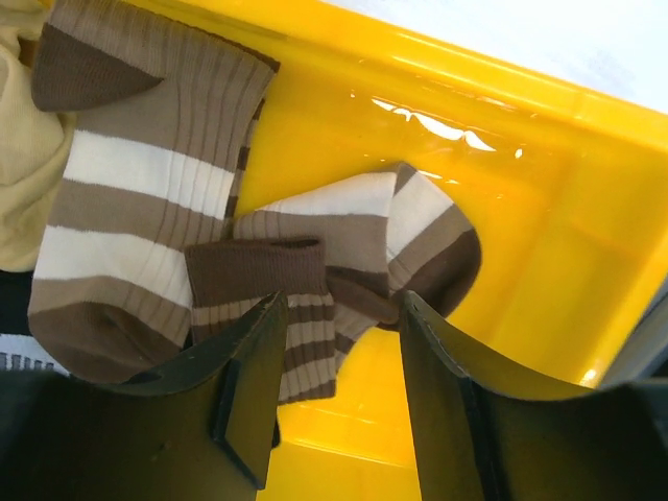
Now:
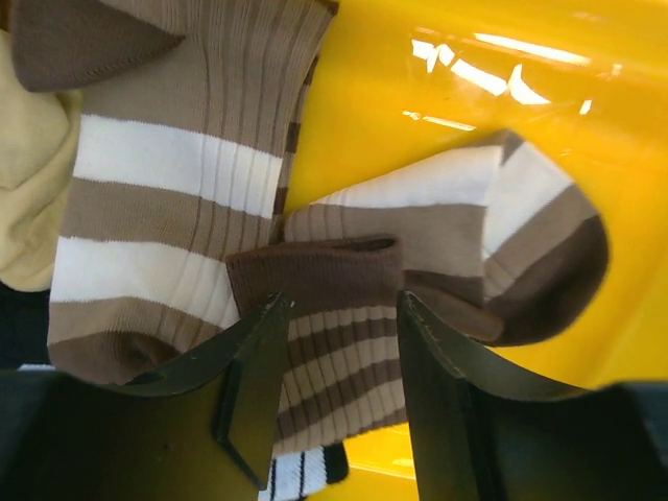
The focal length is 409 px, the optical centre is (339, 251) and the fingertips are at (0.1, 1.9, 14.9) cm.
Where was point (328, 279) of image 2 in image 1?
[265, 269]
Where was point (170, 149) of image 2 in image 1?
[145, 161]
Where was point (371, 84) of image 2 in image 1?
[305, 121]
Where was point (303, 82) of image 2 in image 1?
[252, 118]
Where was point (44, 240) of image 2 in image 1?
[30, 230]
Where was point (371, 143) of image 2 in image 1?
[303, 165]
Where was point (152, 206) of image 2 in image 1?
[127, 205]
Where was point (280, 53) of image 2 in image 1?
[234, 96]
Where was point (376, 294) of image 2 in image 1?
[304, 284]
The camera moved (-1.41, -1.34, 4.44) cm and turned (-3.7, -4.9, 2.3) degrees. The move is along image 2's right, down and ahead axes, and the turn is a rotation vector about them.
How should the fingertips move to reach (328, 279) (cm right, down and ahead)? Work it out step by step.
Match in image 1: (265, 269)
Lens distortion: small
Corrected for the turn = (265, 269) rotated by (3.7, 4.9, -2.3) degrees = (301, 245)
Disparity in y = 245 − 279 = -34 px
Pixels from centre = 245 − 251 = -6 px
Depth = (focal length × move down − pixels from centre × move ahead) / disparity = (409 × (-1.34) − (-6) × 4.44) / (-34) = (-548.06 − (-26.64)) / (-34) = -521.42 / (-34) = 15.3 cm
Right of the camera = (x − centre x) × depth / focal length = (328 − 339) × 15.3 / 409 = -0.4 cm
Down from the camera = (y − centre y) × depth / focal length = (279 − 251) × 15.3 / 409 = 1.0 cm
Offset = (right, down, depth) − fingertips = (-0.4, 1.0, 15.3) − (0.1, 1.9, 14.9) = (-0.5, -0.9, 0.4) cm
Would closing now pinch that exact spot? maybe
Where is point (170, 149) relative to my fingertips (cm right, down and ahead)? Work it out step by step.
Match in image 1: (145, 161)
Lens distortion: small, but there's too little parallax to triangulate reliably
Estimated depth ≈ 14.7 cm
Right of the camera = (x − centre x) × depth / focal length = (170 − 339) × 14.7 / 409 = -6.1 cm
Down from the camera = (y − centre y) × depth / focal length = (149 − 251) × 14.7 / 409 = -3.7 cm
Offset = (right, down, depth) − fingertips = (-6.1, -3.7, 14.7) − (0.1, 1.9, 14.9) = (-6.2, -5.6, -0.2) cm
Would closing now pinch that exact spot? no
